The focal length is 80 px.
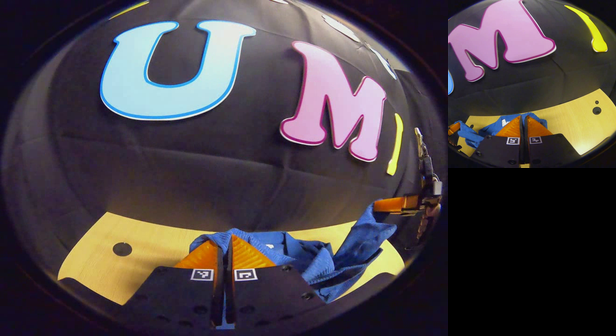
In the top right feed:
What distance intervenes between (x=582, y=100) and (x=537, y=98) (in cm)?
27.3

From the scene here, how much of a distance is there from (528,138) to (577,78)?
0.997 ft

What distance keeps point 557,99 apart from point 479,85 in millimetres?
362

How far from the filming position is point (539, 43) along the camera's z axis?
175 millimetres

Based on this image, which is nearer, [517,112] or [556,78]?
[556,78]

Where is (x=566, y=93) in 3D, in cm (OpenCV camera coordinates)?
(16.4, 5.1, 32.7)

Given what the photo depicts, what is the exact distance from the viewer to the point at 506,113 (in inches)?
15.61

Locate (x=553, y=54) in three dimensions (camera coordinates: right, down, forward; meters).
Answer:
(0.068, -0.099, 0.203)

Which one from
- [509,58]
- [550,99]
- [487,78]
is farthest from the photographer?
[550,99]

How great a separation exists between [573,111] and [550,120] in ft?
0.416

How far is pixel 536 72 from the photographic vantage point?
9.35 inches

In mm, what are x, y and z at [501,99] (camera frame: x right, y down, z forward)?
(-136, 82, 312)

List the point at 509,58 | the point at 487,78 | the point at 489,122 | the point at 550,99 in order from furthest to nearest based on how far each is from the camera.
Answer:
1. the point at 489,122
2. the point at 550,99
3. the point at 487,78
4. the point at 509,58

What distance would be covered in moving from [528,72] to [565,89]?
0.187 meters

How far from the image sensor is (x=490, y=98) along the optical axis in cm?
29.9

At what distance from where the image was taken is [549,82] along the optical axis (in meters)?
0.269

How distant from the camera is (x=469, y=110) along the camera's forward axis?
38.2cm

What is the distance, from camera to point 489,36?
0.141m

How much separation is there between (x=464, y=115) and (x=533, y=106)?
0.672 meters

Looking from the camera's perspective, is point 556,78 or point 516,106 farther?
point 516,106

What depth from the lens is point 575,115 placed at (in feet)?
0.956

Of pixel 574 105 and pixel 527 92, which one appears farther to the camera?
pixel 574 105

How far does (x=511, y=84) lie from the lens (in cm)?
26.2
